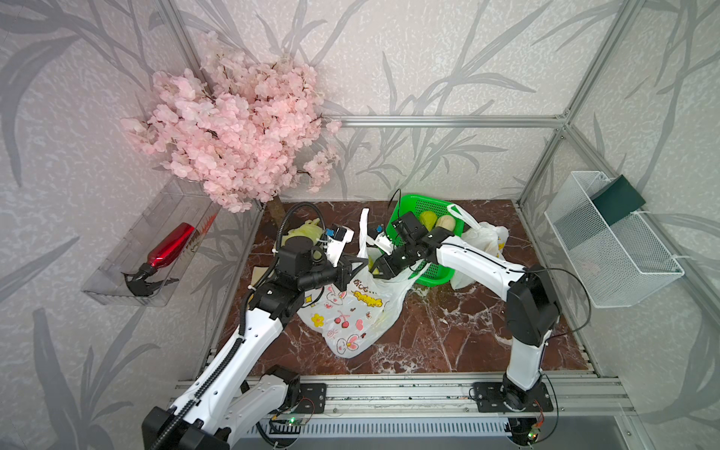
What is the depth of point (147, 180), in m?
0.68
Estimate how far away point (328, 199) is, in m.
1.26
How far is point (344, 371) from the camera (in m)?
0.80
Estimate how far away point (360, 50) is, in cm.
81.6
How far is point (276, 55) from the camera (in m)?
0.82
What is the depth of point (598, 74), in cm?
82.8
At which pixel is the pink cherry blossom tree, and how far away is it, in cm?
(242, 128), 64.6 cm
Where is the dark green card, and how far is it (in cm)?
(613, 202), 74.3 cm
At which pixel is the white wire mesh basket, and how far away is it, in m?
(593, 219), 0.703 m
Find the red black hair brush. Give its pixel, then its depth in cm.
(185, 236), 66.5 cm
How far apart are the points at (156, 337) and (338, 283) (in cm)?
51.3
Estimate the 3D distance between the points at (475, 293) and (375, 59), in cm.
82.5
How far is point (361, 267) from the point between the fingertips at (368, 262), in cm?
2.4
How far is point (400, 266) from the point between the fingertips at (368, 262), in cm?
9.9
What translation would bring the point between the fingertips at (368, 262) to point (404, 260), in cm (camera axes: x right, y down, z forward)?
9.3, -0.1, 3.6
